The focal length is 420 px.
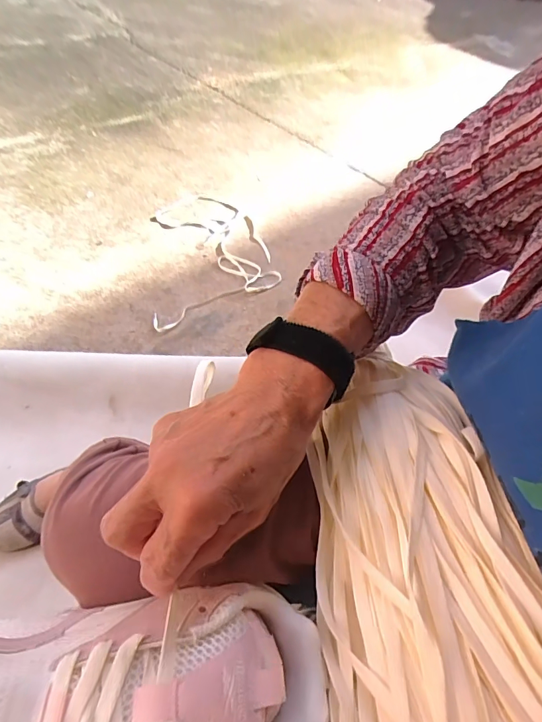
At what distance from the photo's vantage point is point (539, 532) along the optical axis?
21.3 cm

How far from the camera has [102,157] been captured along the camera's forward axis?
1.551m

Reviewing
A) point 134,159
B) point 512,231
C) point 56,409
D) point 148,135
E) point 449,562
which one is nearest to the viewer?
point 449,562

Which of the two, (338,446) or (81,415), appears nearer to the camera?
(338,446)

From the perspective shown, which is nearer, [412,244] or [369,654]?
[369,654]

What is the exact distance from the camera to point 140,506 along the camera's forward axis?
0.199 metres

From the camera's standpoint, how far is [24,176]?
4.676 ft

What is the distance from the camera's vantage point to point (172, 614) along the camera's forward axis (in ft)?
0.744

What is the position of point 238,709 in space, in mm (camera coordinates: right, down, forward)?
(-16, 169, 202)

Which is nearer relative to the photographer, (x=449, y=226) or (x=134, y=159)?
(x=449, y=226)

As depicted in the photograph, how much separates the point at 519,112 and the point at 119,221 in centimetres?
120.3

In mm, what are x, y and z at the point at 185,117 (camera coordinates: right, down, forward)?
(-396, -1131, 1930)

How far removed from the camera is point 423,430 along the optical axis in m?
0.282

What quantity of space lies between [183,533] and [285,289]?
0.898 metres

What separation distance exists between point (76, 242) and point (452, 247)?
111.0 cm

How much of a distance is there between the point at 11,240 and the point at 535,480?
1.339 metres

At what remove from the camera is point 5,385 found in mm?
750

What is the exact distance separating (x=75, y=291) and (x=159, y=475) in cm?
98.1

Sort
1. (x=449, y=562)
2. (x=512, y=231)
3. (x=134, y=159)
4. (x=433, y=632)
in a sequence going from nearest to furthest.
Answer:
(x=433, y=632) < (x=449, y=562) < (x=512, y=231) < (x=134, y=159)

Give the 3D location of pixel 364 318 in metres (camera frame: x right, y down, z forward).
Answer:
(0.057, -0.026, 0.254)

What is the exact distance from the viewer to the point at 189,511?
0.186 metres

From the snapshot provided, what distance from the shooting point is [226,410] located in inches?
8.74

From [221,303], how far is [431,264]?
76.7 centimetres
